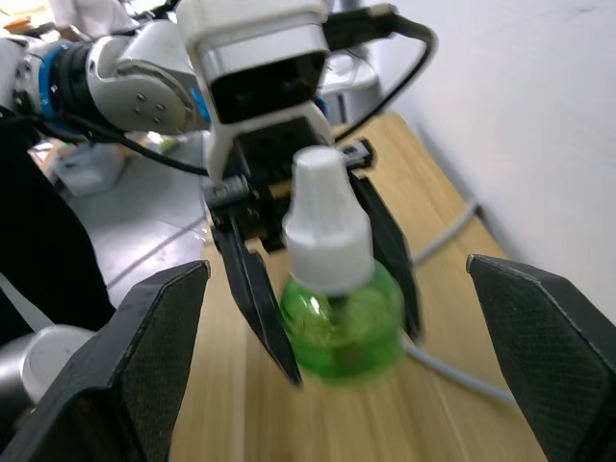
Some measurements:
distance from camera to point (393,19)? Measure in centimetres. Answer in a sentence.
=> Point (393,19) sits about 13.2 cm away.
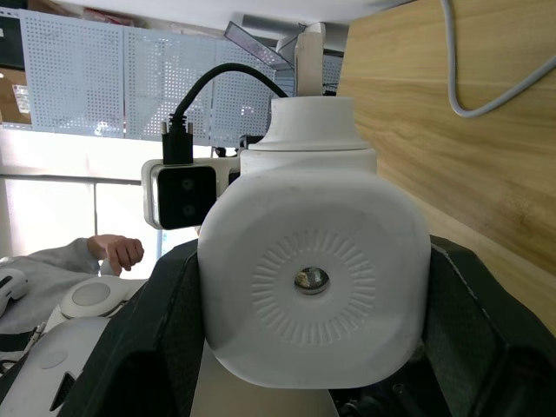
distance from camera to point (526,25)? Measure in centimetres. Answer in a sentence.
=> Point (526,25) sits about 29.6 cm away.
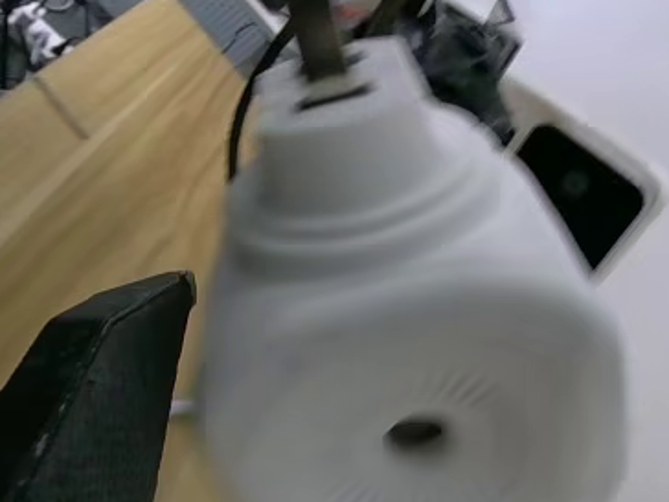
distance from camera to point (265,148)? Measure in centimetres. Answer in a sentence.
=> Point (265,148) sits about 9.5 cm away.
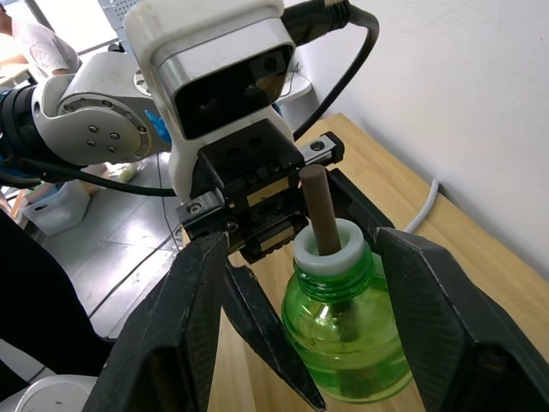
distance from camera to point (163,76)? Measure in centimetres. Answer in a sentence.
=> Point (163,76) sits about 9.7 cm away.
